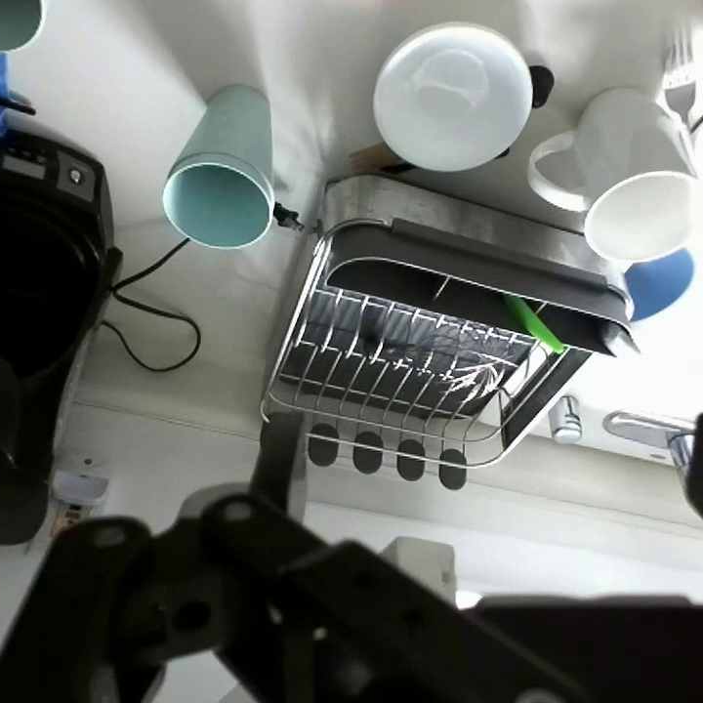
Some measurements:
Operator: the light blue cup at pixel (218,188), width
(in centimeters) Leave out the unit.
Robot: 8
Operator: How far back from the lens is the dish rack at pixel (413,369) (centimeters)? Leave out the unit.
Robot: 88
